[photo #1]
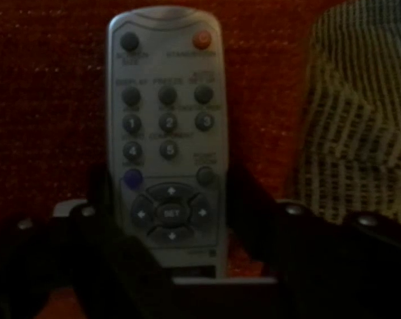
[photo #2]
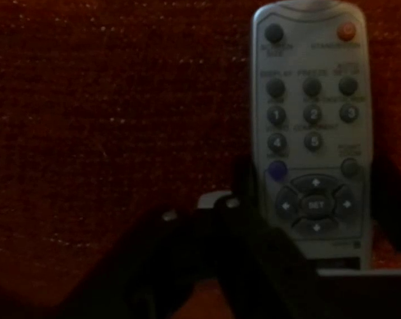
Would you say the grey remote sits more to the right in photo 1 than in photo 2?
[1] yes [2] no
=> 2
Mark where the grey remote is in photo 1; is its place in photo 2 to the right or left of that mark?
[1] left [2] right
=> 2
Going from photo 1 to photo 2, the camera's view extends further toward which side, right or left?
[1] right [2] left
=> 2
